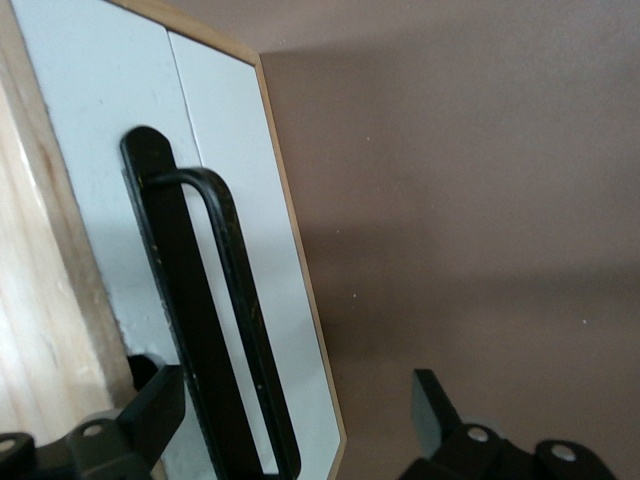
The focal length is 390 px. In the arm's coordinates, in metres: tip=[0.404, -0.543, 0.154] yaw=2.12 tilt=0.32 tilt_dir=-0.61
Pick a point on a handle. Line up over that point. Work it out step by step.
Handle: pixel (235, 290)
Spot straight below the gripper: (367, 279)
Gap right in the image ≈ -0.027 m
Gap up in the image ≈ 0.042 m (measured parallel to the ground, though from here the point appears below the landing spot)
Image right, in the arm's axes = (cos(yaw), sin(yaw)) = (cos(2.12), sin(2.12)) = (-0.522, 0.853)
Image up, in the arm's axes = (-sin(yaw), cos(yaw)) = (-0.853, -0.522)
Move = gap right × image right + gap up × image up = -0.027 × (-0.522, 0.853) + 0.042 × (-0.853, -0.522) = (-0.022, -0.045) m
Target = tip + move = (0.404, -0.543) + (-0.022, -0.045) = (0.382, -0.588) m
Length of the move = √((-0.022)² + (-0.045)²) = 0.050 m
Lined up to begin with (within 0.02 m)? 0.050 ≥ 0.02, so no
